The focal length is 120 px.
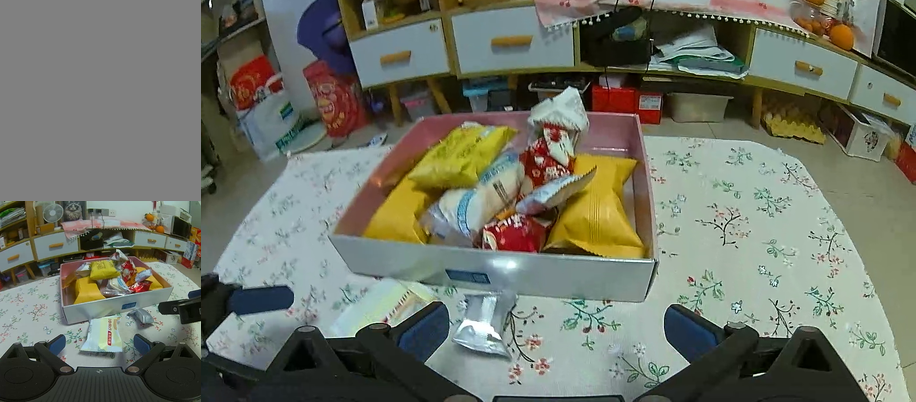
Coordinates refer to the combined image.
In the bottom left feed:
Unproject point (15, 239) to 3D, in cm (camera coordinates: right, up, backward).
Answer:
(-76.7, 57.8, -71.4)

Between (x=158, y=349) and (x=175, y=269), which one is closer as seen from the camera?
(x=158, y=349)

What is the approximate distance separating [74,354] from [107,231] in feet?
3.498

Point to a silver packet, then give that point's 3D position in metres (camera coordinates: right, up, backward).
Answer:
(142, 315), at (0.076, -0.025, -0.197)

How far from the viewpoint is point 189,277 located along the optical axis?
3.551 feet

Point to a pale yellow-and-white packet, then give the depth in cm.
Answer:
(105, 337), 17.5 cm

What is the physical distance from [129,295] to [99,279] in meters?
0.069

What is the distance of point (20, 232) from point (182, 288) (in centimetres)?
120.8

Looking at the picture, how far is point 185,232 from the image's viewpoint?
992mm

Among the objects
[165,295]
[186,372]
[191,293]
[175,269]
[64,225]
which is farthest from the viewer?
[64,225]

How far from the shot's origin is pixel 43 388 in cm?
3.9

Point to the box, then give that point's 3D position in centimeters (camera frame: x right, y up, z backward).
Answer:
(115,306), at (2.8, -0.9, -21.5)

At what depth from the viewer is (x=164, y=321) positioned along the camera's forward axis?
21.6cm

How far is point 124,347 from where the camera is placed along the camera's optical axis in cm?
17.9

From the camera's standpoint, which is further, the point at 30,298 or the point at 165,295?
the point at 30,298

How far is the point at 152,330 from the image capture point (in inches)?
7.85

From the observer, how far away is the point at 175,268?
0.431 m

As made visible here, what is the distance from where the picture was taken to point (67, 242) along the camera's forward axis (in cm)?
83.5

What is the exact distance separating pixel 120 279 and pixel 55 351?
0.600 ft

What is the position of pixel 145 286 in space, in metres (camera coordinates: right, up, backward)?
(0.094, 0.032, -0.229)
